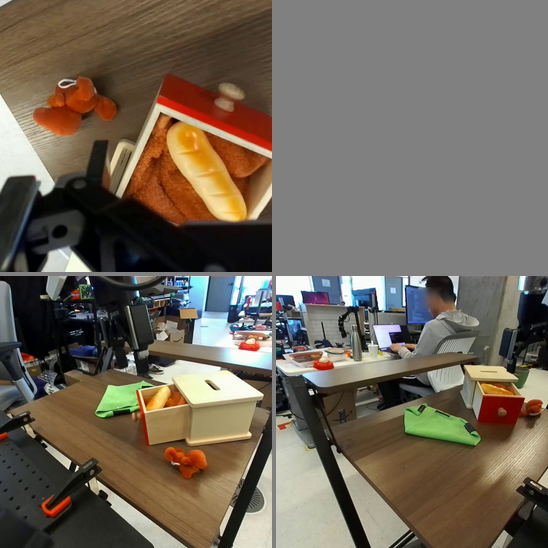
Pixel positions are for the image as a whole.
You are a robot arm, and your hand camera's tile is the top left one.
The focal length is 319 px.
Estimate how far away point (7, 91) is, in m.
0.370
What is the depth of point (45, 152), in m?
0.396
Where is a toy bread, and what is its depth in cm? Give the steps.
Pixel: (207, 170)
Opposite edges: (190, 184), (223, 163)
Size in pixels = √((223 - 190)² + (184 - 163)²) = 39 px
Real size ≈ 3.1 cm
Depth = focal length × real size / size in pixels = 319 × 3.1 / 39 = 25.4 cm
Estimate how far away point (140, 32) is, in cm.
31.1
